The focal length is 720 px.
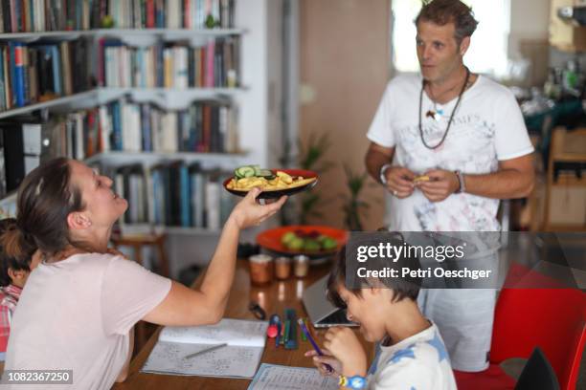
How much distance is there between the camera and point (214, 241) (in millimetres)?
4309

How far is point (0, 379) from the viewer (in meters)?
1.72

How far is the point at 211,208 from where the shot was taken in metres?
4.05

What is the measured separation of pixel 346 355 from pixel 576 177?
13.6ft

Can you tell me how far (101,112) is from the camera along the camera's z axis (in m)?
3.92

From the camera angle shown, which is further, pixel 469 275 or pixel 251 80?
pixel 251 80

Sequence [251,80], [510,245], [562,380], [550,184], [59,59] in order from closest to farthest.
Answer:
[562,380]
[510,245]
[59,59]
[251,80]
[550,184]

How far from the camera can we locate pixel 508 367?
133 inches

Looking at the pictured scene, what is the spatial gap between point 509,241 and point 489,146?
514 mm

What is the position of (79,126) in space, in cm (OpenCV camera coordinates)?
(-107, -34, 360)

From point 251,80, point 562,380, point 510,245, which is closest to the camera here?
point 562,380

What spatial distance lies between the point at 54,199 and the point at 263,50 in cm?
258

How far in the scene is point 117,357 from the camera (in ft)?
5.07

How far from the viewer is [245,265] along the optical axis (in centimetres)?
254

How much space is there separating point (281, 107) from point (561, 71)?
7.97 ft

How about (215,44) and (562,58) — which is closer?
(215,44)

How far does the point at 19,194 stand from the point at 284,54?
347 cm

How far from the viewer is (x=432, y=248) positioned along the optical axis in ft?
6.64

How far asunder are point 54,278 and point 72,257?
0.06m

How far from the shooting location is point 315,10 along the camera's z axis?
494 cm

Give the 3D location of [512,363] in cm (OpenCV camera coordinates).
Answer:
(106, 82, 346)

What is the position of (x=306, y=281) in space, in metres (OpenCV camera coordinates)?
(0.05, 0.29, 2.36)

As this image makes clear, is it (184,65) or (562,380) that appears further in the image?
(184,65)
